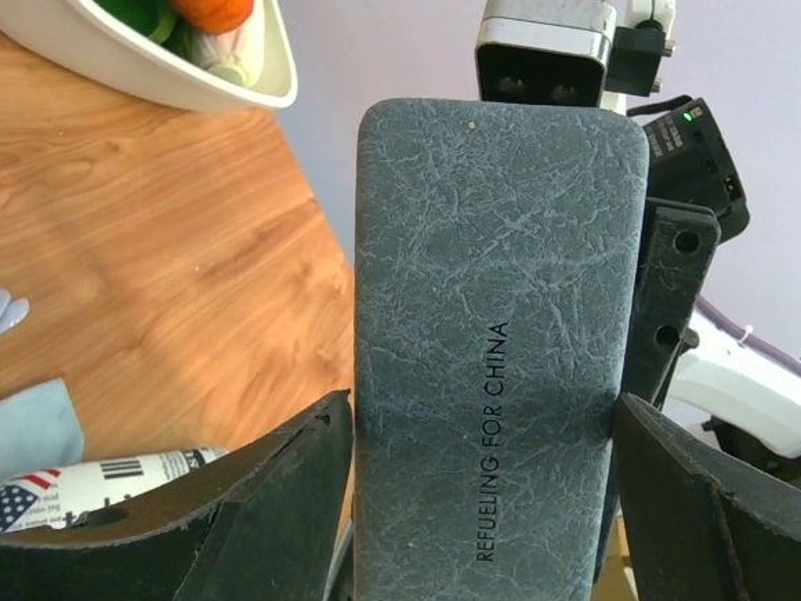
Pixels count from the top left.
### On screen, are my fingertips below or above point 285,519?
In the picture, the fingertips are above point 285,519.

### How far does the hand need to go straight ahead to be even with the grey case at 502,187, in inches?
Around 0.9 inches to go.

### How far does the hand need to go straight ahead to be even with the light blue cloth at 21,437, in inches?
Around 2.5 inches to go.

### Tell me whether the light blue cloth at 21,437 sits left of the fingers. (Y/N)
Y.

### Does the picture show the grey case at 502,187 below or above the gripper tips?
In the picture, the grey case at 502,187 is above the gripper tips.

